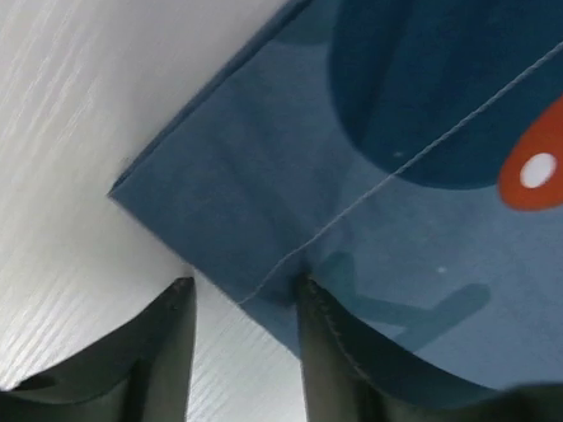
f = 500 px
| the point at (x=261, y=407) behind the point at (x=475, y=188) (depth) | 3.6 cm. |
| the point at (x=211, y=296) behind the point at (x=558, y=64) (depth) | 2.4 cm. |
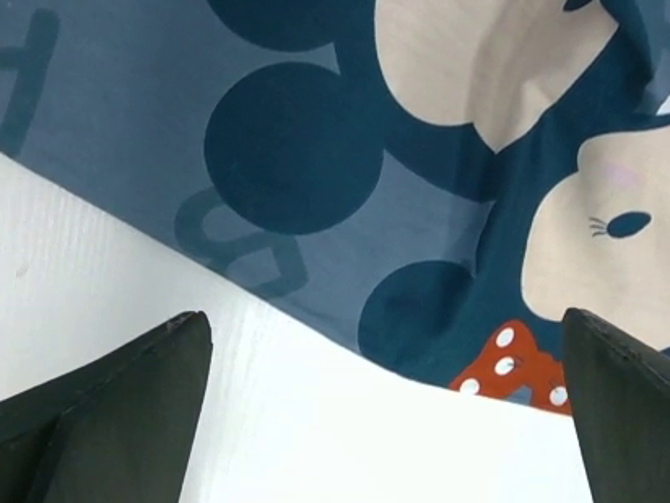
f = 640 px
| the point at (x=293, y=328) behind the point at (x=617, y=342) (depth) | 17.3 cm. |
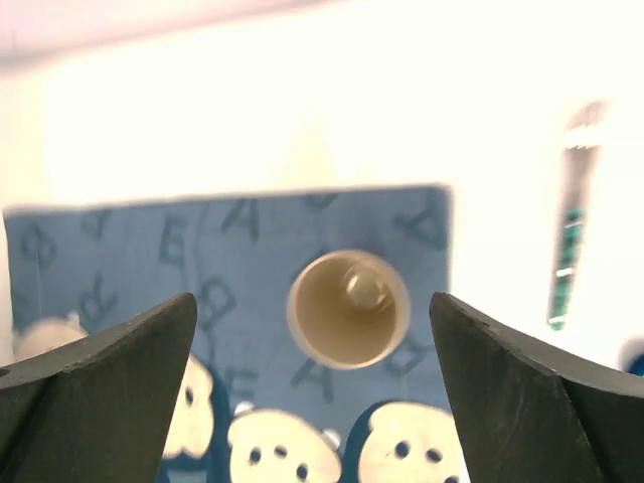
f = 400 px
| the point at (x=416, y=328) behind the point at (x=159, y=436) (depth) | 28.8 cm. |
